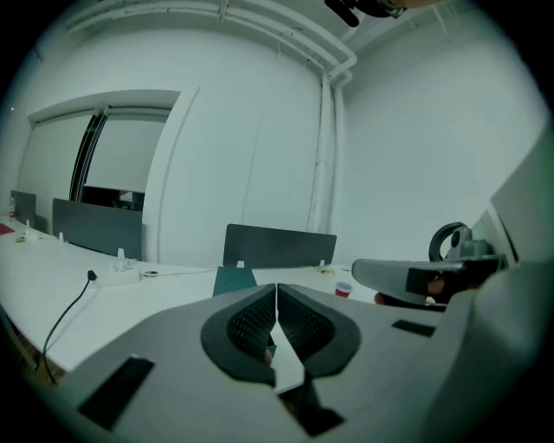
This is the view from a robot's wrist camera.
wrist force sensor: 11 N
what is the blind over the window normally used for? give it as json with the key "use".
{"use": "blocking light and giving privacy"}

Is the point at (379,156) at a shallower depth than the point at (222,197)? (yes/no)
No.

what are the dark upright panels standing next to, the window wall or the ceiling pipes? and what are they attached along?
the window wall, along the white tables

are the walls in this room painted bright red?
no, the walls are a plain pale colour.

From the camera, how far is the point located at (232,279) in meters?
About 0.453 metres.

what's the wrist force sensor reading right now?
11 N

